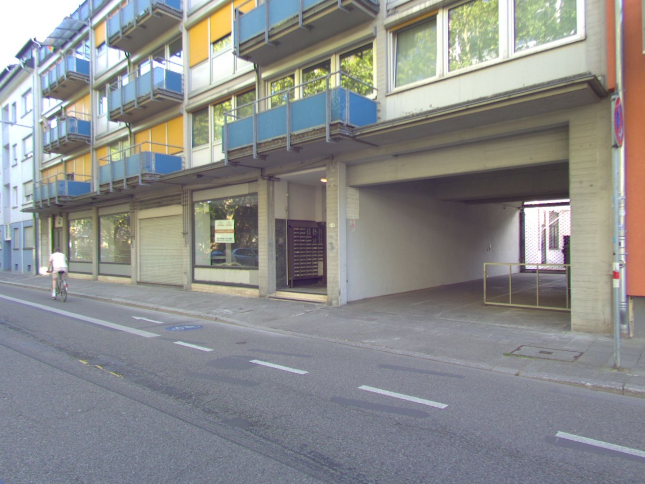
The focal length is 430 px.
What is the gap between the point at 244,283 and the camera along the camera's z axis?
506 inches

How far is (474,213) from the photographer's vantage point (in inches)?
653

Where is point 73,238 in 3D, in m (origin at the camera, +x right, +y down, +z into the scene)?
(-13.28, -0.21, 22.86)

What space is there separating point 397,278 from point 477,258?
19.1ft

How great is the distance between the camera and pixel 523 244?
816 inches

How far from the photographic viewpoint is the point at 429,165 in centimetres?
936

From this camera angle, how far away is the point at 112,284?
1871 centimetres

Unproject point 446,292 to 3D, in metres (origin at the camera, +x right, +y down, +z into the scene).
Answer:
(3.57, 1.41, 12.57)

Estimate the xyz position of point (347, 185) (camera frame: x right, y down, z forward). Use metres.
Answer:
(0.62, -1.36, 10.73)

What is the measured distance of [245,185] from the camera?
12.7 m

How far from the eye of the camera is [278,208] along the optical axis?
12274mm

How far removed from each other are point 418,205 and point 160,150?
9.68 metres

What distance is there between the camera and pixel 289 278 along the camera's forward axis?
41.1ft

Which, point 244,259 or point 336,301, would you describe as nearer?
point 336,301

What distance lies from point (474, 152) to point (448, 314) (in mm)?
3178

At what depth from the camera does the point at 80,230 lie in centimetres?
2313

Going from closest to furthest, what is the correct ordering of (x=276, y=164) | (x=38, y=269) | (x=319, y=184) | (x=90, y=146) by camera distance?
(x=276, y=164), (x=319, y=184), (x=90, y=146), (x=38, y=269)

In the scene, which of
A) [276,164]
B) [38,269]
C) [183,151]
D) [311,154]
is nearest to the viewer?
[311,154]

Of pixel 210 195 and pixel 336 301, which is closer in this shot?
pixel 336 301

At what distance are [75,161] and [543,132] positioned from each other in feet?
71.2

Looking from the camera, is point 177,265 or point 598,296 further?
point 177,265

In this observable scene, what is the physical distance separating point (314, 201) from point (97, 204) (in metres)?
11.7

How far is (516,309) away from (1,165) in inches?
1428
